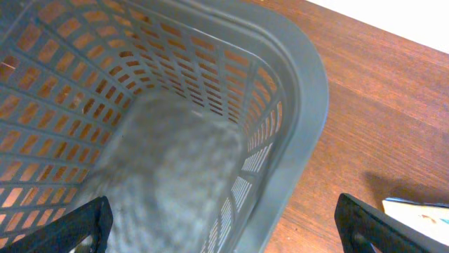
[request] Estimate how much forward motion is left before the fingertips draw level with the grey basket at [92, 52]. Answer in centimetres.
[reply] Around 24.4 cm forward.
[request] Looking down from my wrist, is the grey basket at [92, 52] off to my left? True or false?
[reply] True.
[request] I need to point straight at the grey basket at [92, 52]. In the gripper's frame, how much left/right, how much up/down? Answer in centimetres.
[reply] Go 17.7 cm left and 2.9 cm up.
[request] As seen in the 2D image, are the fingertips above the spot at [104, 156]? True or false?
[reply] False.
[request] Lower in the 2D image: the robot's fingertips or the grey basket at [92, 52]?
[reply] In the 2D image, the robot's fingertips appear lower than the grey basket at [92, 52].
